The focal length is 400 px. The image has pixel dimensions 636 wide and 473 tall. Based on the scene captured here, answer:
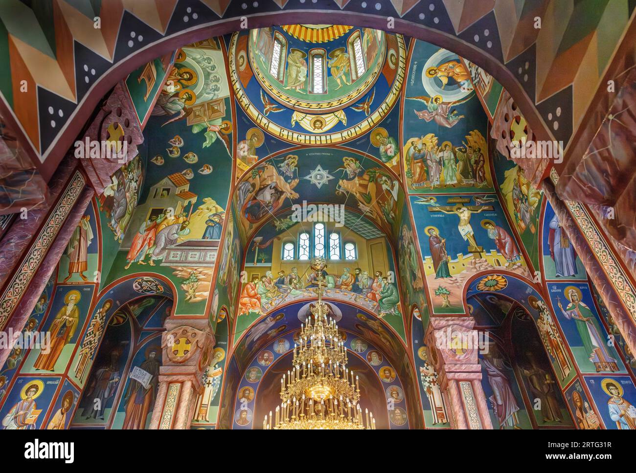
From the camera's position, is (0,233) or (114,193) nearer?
(0,233)

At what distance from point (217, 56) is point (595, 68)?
27.8 feet

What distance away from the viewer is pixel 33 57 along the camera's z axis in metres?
4.62

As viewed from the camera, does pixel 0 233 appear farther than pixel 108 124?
No

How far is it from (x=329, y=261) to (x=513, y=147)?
8.33 metres

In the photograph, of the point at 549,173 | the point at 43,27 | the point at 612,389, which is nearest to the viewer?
the point at 43,27

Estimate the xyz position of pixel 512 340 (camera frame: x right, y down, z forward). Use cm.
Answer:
(569, 303, 1177)

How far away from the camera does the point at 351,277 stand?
13.7 meters

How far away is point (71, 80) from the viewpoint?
509 centimetres

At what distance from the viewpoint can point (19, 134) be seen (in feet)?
13.8

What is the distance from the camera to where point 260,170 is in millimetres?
12648

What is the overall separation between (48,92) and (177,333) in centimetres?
618

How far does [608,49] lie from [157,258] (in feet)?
33.0

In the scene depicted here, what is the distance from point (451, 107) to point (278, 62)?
6011mm

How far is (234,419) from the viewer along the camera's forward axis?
1280 centimetres

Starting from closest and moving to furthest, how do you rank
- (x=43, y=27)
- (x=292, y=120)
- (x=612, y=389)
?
(x=43, y=27)
(x=612, y=389)
(x=292, y=120)

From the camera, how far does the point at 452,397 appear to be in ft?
29.2

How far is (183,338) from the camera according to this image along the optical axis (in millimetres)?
9461

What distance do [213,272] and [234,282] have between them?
2292 millimetres

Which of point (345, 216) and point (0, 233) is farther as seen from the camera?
point (345, 216)

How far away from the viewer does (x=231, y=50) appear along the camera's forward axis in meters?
10.5

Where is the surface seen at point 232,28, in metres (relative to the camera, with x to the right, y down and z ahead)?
(-1.26, -3.07, 5.94)

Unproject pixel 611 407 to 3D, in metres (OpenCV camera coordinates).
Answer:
(5.91, 3.44, 8.13)
